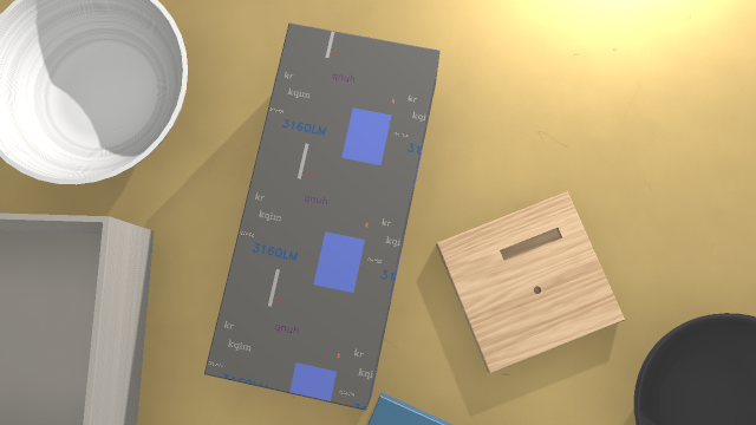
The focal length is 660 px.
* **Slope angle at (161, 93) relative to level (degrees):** 31
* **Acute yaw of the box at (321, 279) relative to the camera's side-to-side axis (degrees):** 78
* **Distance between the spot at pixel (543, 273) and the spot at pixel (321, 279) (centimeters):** 13.4
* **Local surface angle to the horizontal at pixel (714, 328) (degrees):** 45
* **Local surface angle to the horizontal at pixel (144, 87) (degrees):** 0
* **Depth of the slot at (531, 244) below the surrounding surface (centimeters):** 0.4
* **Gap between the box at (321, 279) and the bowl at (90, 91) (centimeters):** 5.6
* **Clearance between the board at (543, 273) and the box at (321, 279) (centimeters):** 2.0
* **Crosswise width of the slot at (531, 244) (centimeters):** 0.7
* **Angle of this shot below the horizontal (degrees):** 81
